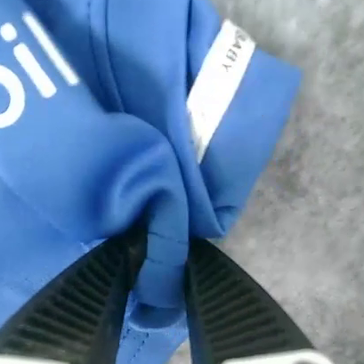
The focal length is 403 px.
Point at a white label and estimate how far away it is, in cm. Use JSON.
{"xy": [215, 83], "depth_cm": 11.6}
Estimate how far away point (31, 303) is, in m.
0.090
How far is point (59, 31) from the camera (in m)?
0.117
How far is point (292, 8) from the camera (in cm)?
12.2
